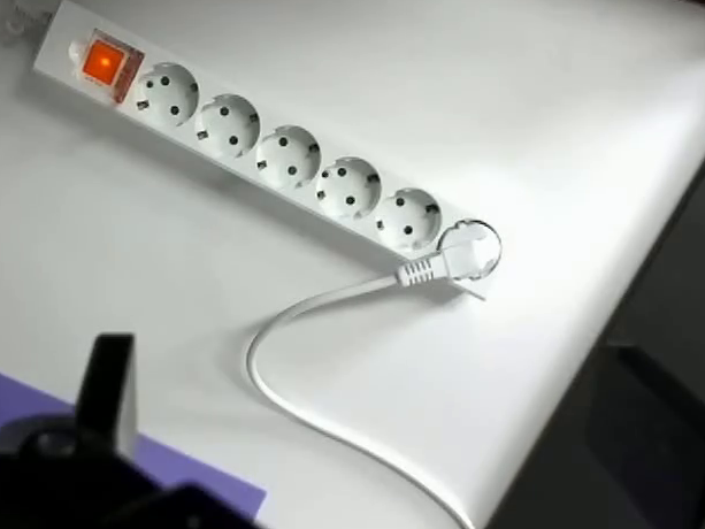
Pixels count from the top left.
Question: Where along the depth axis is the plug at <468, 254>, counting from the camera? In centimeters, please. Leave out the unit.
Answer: 52.7

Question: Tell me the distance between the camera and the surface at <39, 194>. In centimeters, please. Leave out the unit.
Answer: 54.6

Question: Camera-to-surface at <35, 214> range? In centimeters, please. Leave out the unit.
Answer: 54.7

